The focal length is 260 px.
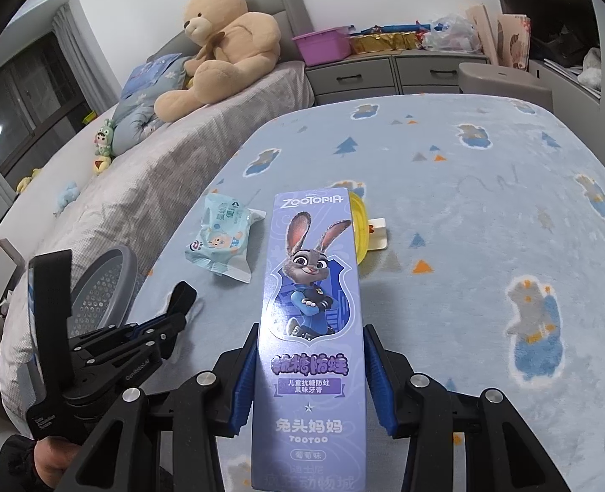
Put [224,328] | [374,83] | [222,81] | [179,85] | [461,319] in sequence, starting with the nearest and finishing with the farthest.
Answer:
[461,319], [224,328], [222,81], [374,83], [179,85]

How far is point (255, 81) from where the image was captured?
99.4 cm

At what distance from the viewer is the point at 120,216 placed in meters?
0.531

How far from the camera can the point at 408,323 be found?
0.550 feet

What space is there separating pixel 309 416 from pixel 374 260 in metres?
0.158

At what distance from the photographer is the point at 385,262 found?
0.691 feet

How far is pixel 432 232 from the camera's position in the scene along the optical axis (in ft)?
0.702

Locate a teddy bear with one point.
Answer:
(224,45)

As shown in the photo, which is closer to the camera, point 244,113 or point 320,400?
point 320,400

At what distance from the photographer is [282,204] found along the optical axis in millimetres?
143

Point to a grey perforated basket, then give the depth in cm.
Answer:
(101,287), 42.3 cm

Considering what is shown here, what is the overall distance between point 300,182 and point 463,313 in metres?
0.256

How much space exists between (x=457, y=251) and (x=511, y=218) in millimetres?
78

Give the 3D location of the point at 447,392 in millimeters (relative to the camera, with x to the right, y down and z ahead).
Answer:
(45, 45, 61)

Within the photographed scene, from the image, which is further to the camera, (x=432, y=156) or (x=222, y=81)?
(x=222, y=81)

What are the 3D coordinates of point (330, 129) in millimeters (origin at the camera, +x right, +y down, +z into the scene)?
(48, -212, 438)

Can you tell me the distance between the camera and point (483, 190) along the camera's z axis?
226 mm

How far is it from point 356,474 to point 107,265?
54.3 centimetres

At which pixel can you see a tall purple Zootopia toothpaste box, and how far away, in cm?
(310,312), 10.4 cm

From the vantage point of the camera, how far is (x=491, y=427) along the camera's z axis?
44mm

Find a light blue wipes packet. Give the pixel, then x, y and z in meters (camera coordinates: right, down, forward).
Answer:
[222,244], at (-0.079, -0.002, 0.250)
